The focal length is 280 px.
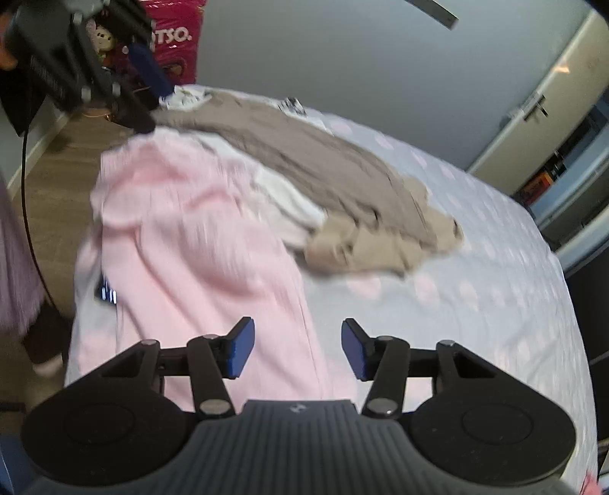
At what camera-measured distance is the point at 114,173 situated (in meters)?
0.297

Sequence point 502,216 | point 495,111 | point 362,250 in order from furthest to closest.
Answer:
point 495,111 > point 502,216 > point 362,250

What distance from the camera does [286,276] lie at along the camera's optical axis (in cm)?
32.1

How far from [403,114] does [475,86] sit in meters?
0.533

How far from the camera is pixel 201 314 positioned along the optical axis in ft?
0.981

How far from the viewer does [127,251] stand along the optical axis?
303 mm

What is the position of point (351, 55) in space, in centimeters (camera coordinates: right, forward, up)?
(26.8, 120.8, 105.6)

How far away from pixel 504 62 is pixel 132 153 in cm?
195.9

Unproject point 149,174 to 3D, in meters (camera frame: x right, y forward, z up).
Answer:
(-0.193, 0.321, 0.106)

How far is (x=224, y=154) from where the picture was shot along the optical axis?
380 millimetres

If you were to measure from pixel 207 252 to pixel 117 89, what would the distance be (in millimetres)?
200

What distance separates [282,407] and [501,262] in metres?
0.875

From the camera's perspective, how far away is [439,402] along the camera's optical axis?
54mm

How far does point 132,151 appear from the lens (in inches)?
12.17

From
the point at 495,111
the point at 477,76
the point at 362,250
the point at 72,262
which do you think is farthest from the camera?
the point at 495,111

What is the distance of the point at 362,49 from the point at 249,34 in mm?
588

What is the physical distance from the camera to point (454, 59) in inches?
45.52

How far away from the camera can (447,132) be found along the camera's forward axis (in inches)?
62.56

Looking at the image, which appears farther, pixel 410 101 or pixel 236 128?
pixel 410 101

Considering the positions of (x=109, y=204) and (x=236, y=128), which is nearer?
(x=109, y=204)

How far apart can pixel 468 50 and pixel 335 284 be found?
5.427 ft

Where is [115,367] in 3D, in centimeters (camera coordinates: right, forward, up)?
(-5.6, 6.9, -3.3)

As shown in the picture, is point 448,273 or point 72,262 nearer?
point 448,273
